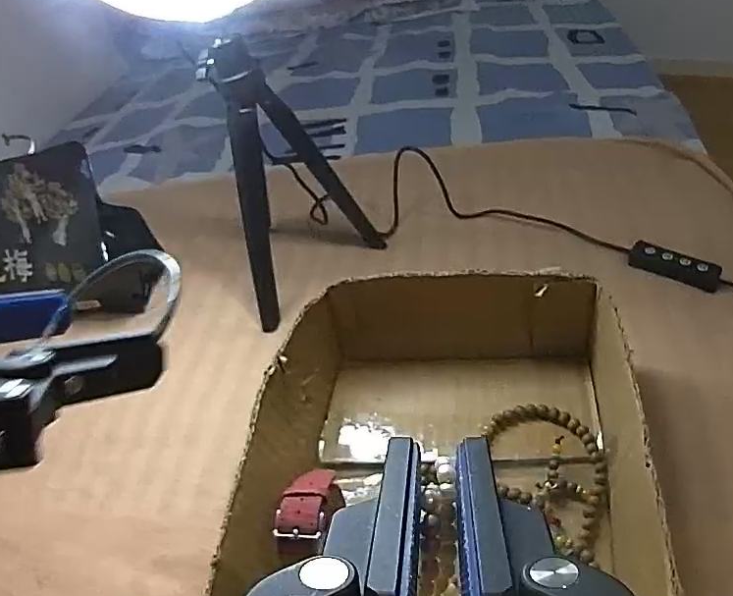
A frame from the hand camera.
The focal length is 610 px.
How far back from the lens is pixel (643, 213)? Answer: Around 460 mm.
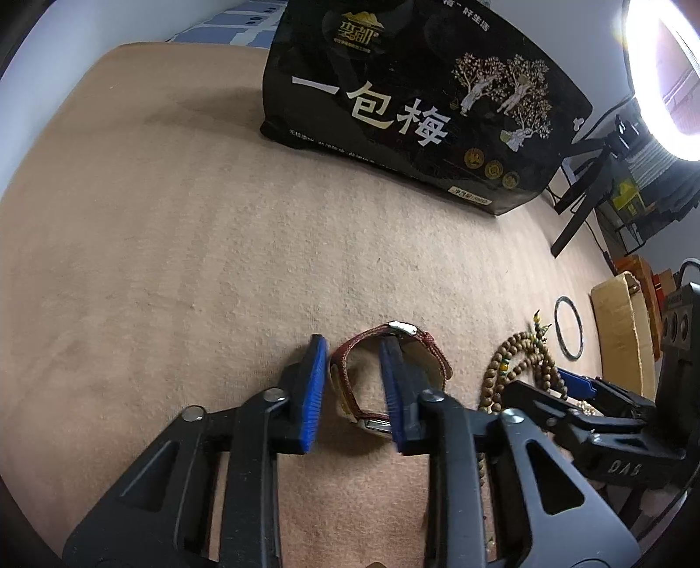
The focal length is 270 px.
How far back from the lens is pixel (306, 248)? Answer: Around 146 mm.
